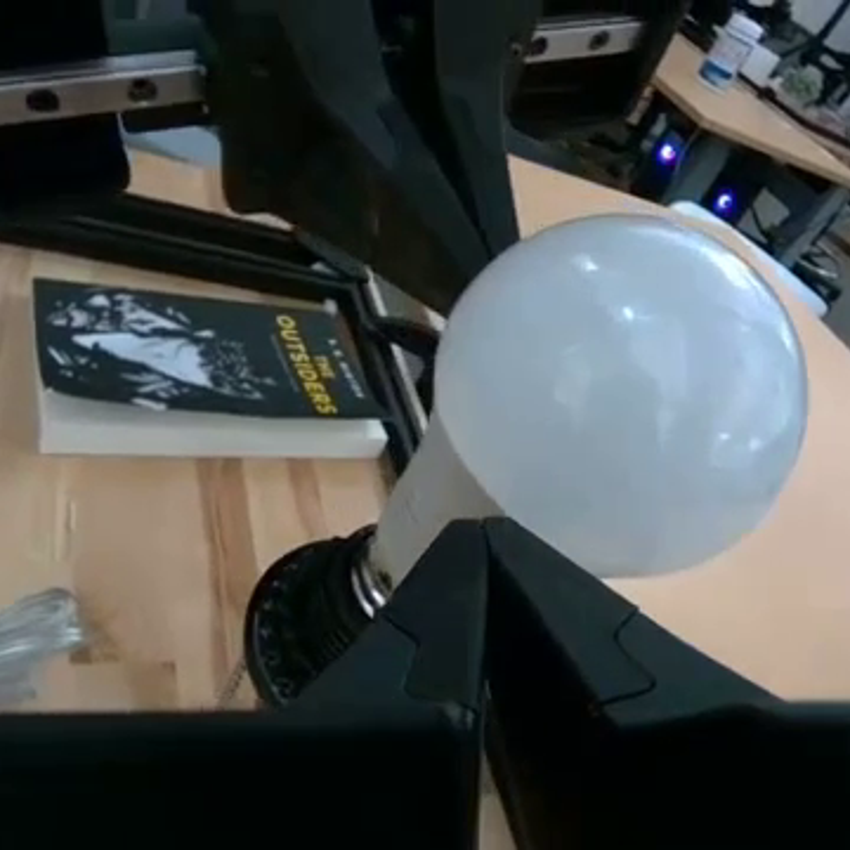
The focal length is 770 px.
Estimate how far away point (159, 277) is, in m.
0.548
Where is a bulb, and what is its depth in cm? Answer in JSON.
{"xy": [615, 435], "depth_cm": 11.2}
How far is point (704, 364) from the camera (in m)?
0.109
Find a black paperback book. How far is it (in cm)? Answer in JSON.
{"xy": [171, 355], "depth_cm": 46.8}
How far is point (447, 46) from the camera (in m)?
0.151
